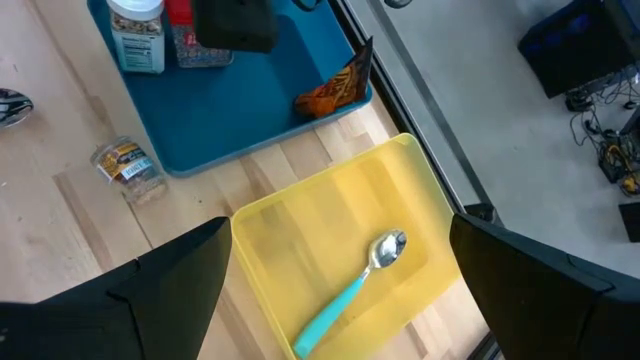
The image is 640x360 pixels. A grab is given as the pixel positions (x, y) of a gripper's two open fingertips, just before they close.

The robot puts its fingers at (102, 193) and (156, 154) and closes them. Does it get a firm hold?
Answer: No

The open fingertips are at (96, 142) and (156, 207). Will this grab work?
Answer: Yes

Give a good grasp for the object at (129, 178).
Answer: [[126, 218], [139, 130]]

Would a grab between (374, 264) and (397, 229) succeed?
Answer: No

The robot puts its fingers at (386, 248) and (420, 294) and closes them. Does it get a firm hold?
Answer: No

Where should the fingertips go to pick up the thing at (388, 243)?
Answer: [[370, 232], [397, 264]]

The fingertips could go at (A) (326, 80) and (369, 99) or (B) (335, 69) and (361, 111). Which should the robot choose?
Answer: A

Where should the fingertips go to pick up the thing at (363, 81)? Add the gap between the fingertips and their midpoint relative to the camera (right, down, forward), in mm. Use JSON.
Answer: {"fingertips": [[278, 121], [281, 150]], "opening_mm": 37, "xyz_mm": [-46, -51, 396]}

